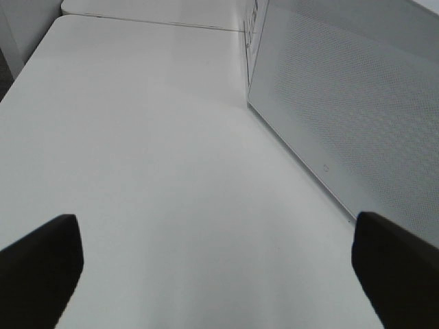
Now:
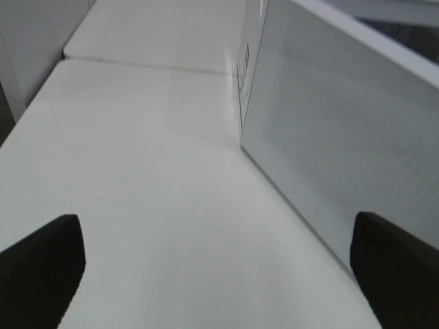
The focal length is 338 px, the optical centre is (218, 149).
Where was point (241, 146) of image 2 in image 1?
[248, 103]
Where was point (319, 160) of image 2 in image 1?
[331, 113]
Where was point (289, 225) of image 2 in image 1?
[297, 182]
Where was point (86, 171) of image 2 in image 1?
[88, 129]
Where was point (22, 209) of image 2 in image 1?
[26, 166]
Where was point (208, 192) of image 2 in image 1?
[215, 150]
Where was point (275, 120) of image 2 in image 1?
[284, 73]
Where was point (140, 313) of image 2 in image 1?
[148, 266]
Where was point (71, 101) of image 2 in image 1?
[71, 59]
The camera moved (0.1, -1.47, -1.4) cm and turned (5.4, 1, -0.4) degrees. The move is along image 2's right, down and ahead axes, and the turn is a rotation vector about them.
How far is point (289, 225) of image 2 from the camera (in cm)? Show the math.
In image 1: (297, 182)
Lens distortion: small
Corrected for the turn = (297, 182) rotated by (-5.4, -1, 0.4) degrees = (292, 215)
Shift in y = 215 - 225 = -10 px
Pixels from centre = 215 - 149 = 66 px
Depth = (focal length * move down - pixels from centre * move ahead) / shift = (338 * (-1.47) - 66 * (-1.4)) / (-10) = (-496.86 - (-92.4)) / (-10) = -404.46 / (-10) = 40.4 cm
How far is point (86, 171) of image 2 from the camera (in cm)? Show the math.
In image 1: (88, 129)
Lens distortion: small
Corrected for the turn = (88, 129) rotated by (-5.4, -1, 0.4) degrees = (81, 160)
Shift in y = 160 - 171 = -11 px
Pixels from centre = 160 - 149 = 11 px
Depth = (focal length * move down - pixels from centre * move ahead) / shift = (338 * (-1.47) - 11 * (-1.4)) / (-11) = (-496.86 - (-15.4)) / (-11) = -481.46 / (-11) = 43.8 cm
